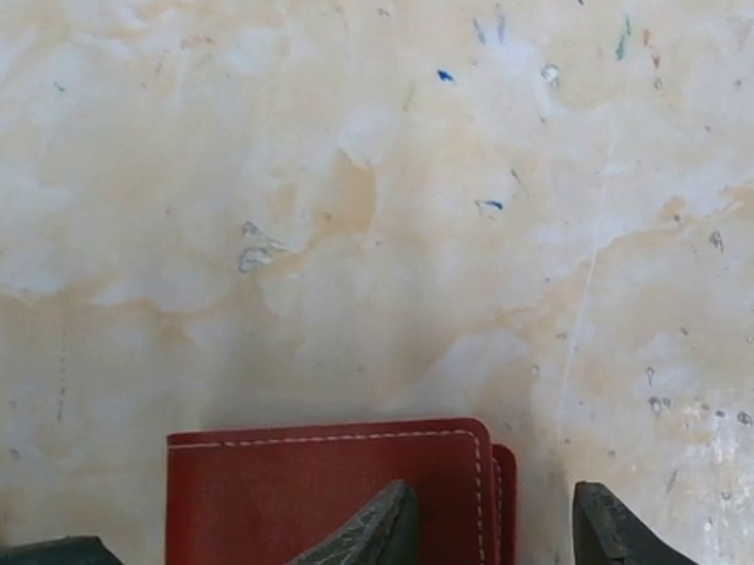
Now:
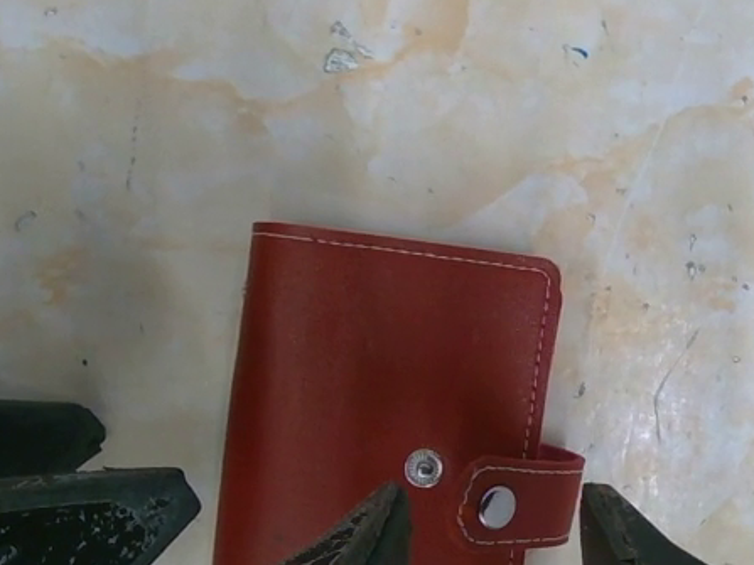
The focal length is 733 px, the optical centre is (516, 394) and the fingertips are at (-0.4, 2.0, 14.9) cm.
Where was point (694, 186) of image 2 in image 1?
[640, 316]
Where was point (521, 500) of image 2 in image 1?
out of view
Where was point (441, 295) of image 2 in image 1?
[364, 478]
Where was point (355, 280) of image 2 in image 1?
[271, 478]
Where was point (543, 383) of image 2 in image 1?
[500, 555]
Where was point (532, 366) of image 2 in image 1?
[475, 536]
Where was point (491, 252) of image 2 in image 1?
[411, 422]
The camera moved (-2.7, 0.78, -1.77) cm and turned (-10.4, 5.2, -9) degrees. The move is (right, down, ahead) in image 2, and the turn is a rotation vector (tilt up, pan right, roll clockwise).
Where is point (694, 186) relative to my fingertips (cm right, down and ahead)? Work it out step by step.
Same point in image 1: (640, 316)
Lens distortion: small
With the camera's turn undone = (640, 316) rotated by (10.4, -5.2, 9) degrees = (597, 195)
Parallax in x = 597 - 694 = -97 px
Pixels from centre = 597 - 516 = 81 px
Depth = (focal length × move right - pixels from centre × move ahead) / parallax = (733 × (-2.7) - 81 × (-1.77)) / (-97) = (-1979.1 - (-143.37)) / (-97) = -1835.73 / (-97) = 18.9 cm
Right of the camera = (x - centre x) × depth / focal length = (694 - 516) × 18.9 / 733 = 4.6 cm
Down from the camera = (y - centre y) × depth / focal length = (186 - 394) × 18.9 / 733 = -5.4 cm
From the fingertips = (right, down, depth) - fingertips = (4.6, -5.4, 18.9) - (-0.4, 2.0, 14.9) = (5.0, -7.4, 4.0) cm
Between the fingers? no
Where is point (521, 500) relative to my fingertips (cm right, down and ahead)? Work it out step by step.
Same point in image 1: out of view, so can't triangulate
Depth ≈ 16.8 cm
Right of the camera = (x - centre x) × depth / focal length = (521 - 516) × 16.8 / 733 = 0.1 cm
Down from the camera = (y - centre y) × depth / focal length = (500 - 394) × 16.8 / 733 = 2.4 cm
From the fingertips = (right, down, depth) - fingertips = (0.1, 2.4, 16.8) - (-0.4, 2.0, 14.9) = (0.5, 0.4, 1.9) cm
Between the fingers? maybe
